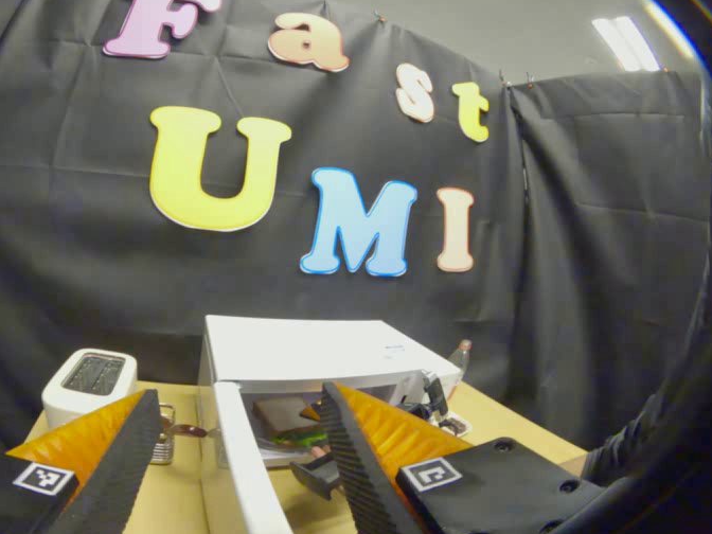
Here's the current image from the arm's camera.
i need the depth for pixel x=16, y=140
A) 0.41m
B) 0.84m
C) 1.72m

A) 0.41m

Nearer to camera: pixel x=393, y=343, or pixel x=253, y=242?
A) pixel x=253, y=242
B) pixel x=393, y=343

B) pixel x=393, y=343

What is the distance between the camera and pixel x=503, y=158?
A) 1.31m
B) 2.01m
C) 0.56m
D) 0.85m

A) 1.31m

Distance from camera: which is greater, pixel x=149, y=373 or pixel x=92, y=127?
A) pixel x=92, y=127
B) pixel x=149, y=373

B) pixel x=149, y=373

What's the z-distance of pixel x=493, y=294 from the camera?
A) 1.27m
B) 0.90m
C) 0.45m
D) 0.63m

A) 1.27m

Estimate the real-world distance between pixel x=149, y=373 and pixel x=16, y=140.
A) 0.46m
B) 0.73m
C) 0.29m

B) 0.73m

